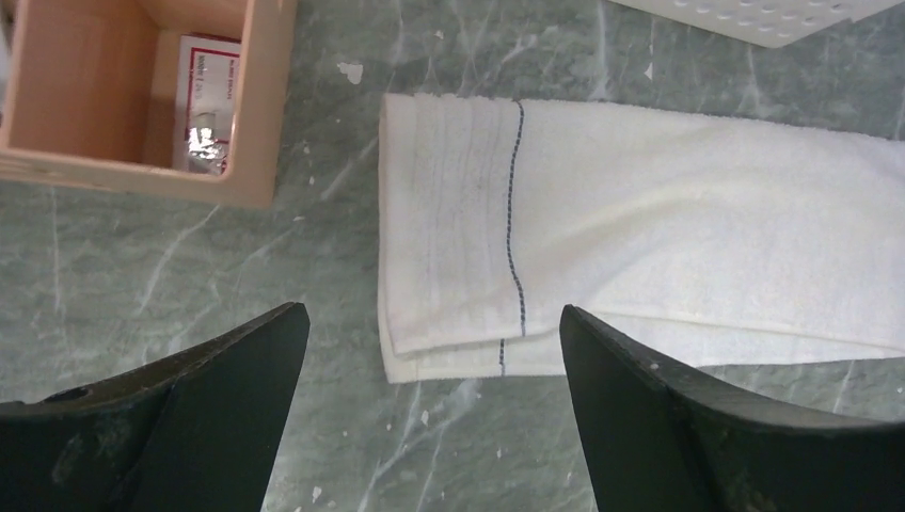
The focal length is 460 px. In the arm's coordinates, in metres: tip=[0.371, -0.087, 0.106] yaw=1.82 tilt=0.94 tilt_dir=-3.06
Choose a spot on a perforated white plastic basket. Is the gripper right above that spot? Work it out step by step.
Perforated white plastic basket: at (764, 21)
Spot straight below the gripper: (399, 297)
Offset right in the picture ≈ 0.212 m
Offset up in the picture ≈ 0.165 m
Picture right, in the arm's axes = (cos(yaw), sin(yaw)) = (cos(1.82), sin(1.82)) = (-0.247, 0.969)
Picture up, in the arm's axes = (-sin(yaw), cos(yaw)) = (-0.969, -0.247)
Move = offset right × picture right + offset up × picture up = 0.212 × (-0.247, 0.969) + 0.165 × (-0.969, -0.247) = (-0.212, 0.165) m
New position = tip + move = (0.371, -0.087) + (-0.212, 0.165) = (0.159, 0.078) m
Length of the move = √((-0.212)² + 0.165²) = 0.269 m
Lined up (within 0.02 m)? 0.269 ≥ 0.02, so no
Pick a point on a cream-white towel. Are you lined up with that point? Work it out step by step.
Cream-white towel: at (705, 226)
Spot straight below the gripper: (399, 297)
Offset right in the picture ≈ 0.195 m
Offset up in the picture ≈ 0.045 m
Picture right, in the arm's axes = (cos(yaw), sin(yaw)) = (cos(1.82), sin(1.82)) = (-0.247, 0.969)
Picture up, in the arm's axes = (-sin(yaw), cos(yaw)) = (-0.969, -0.247)
Move = offset right × picture right + offset up × picture up = 0.195 × (-0.247, 0.969) + 0.045 × (-0.969, -0.247) = (-0.092, 0.178) m
New position = tip + move = (0.371, -0.087) + (-0.092, 0.178) = (0.279, 0.091) m
Length of the move = √((-0.092)² + 0.178²) = 0.200 m
Lined up (within 0.02 m)? 0.200 ≥ 0.02, so no
